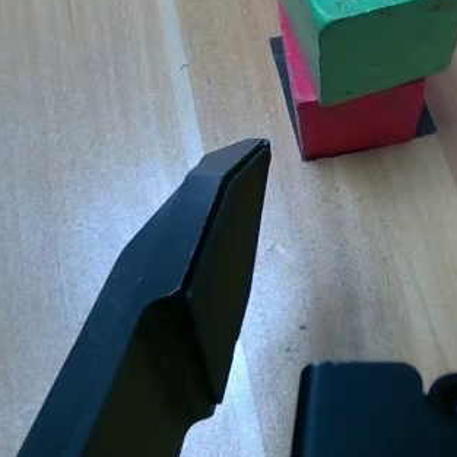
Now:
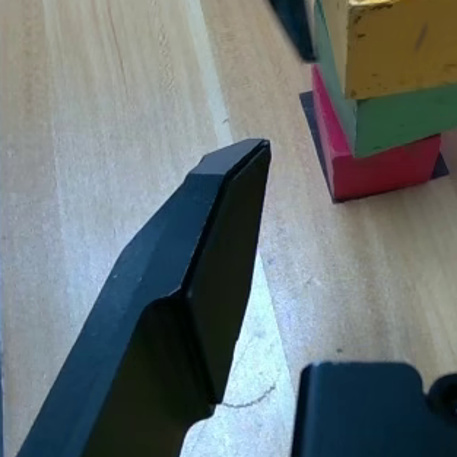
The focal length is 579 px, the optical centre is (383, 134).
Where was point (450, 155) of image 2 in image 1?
[436, 107]
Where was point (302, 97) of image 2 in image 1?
[273, 42]
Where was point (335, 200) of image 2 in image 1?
[305, 158]
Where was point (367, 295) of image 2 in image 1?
[337, 266]
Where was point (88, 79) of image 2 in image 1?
[29, 16]
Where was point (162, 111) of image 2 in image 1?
[112, 54]
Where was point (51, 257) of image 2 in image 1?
out of view
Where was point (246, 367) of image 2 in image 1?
hidden
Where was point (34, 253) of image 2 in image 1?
out of view
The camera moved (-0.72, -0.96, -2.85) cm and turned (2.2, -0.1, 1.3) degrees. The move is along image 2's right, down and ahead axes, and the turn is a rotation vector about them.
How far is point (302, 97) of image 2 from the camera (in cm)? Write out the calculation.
In image 1: (273, 42)
Lens distortion: small
With the camera's turn undone = (273, 42) rotated by (-2.2, 0.1, -1.3) degrees = (273, 67)
Parallax in y = 67 − 97 = -30 px
Pixels from centre = 67 − 134 = -67 px
Depth = (focal length × move down − pixels from centre × move ahead) ÷ parallax = (579 × (-0.96) − (-67) × (-2.85)) ÷ (-30) = (-555.84 − 190.95) ÷ (-30) = -746.79 ÷ (-30) = 24.9 cm
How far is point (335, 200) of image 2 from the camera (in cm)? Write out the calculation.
In image 1: (305, 158)
Lens distortion: small
With the camera's turn undone = (305, 158) rotated by (-2.2, 0.1, -1.3) degrees = (307, 182)
Parallax in x = 307 − 335 = -28 px
Pixels from centre = 307 − 383 = -76 px
Depth = (focal length × move right − pixels from centre × move ahead) ÷ parallax = (579 × (-0.72) − (-76) × (-2.85)) ÷ (-28) = (-416.88 − 216.6) ÷ (-28) = -633.48 ÷ (-28) = 22.6 cm
